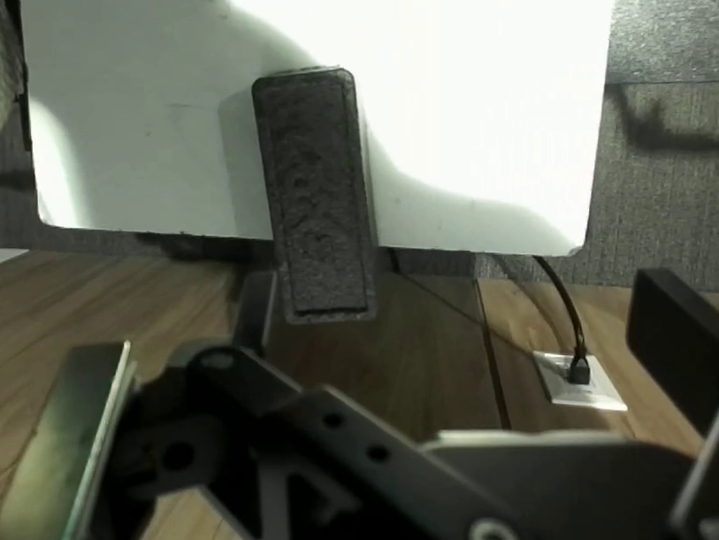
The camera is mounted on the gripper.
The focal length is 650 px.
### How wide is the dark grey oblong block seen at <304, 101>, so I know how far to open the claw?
48 mm.

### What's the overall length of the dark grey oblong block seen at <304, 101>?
123 mm.

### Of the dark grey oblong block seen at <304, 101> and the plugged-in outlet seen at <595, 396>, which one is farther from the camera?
The plugged-in outlet.

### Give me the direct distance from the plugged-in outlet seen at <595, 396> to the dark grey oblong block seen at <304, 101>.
626 mm.

